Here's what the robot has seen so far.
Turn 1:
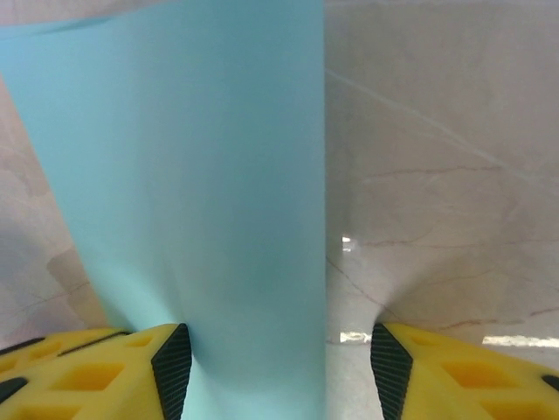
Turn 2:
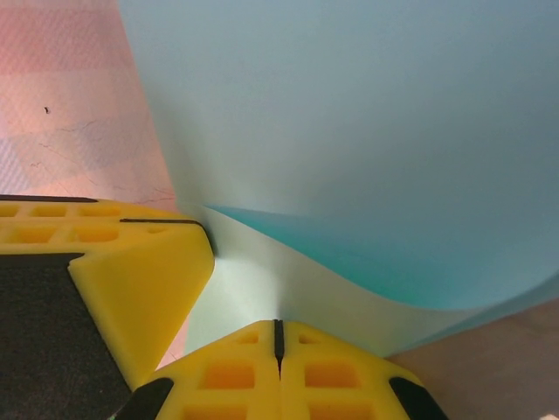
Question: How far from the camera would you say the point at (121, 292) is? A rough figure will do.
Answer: 3 inches.

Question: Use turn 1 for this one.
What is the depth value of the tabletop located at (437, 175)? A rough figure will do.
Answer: 3 inches.

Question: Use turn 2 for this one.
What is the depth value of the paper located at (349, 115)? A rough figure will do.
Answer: 2 inches.

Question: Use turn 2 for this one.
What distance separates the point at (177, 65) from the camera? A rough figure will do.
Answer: 3 inches.

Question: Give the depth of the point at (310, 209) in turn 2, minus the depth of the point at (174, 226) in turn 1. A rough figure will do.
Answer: -1 inch.

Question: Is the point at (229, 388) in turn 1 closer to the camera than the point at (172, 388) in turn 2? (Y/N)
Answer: N.

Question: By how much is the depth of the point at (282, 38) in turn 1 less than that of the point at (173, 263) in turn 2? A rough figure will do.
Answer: 1 inch.

